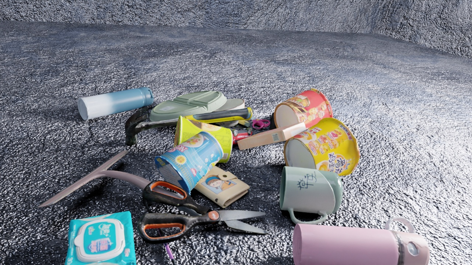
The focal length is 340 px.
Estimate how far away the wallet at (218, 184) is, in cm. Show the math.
Edges: (206, 174), (240, 198)
True span parallel to the image plane: about 8.5 cm
Apparent span = sqrt((240 - 206)^2 + (198 - 174)^2) = 42 px
Distance from the camera = focal length * true span / apparent span = 340 * 8.5 / 42 = 68.8 cm
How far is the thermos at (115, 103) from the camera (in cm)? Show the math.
Edges: (78, 110), (152, 93)
True span parallel to the image plane: about 22.6 cm
Apparent span = sqrt((152 - 78)^2 + (110 - 93)^2) = 76 px
Distance from the camera = focal length * true span / apparent span = 340 * 22.6 / 76 = 101.1 cm
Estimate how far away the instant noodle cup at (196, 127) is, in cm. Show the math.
Edges: (175, 132), (232, 147)
True span parallel to the image plane: about 13.4 cm
Apparent span = sqrt((232 - 175)^2 + (147 - 132)^2) = 59 px
Distance from the camera = focal length * true span / apparent span = 340 * 13.4 / 59 = 77.2 cm
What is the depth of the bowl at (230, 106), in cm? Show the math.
Edges: (218, 108), (244, 108)
True span parallel to the image plane: about 7.4 cm
Apparent span = 244 - 218 = 26 px
Distance from the camera = focal length * true span / apparent span = 340 * 7.4 / 26 = 96.8 cm
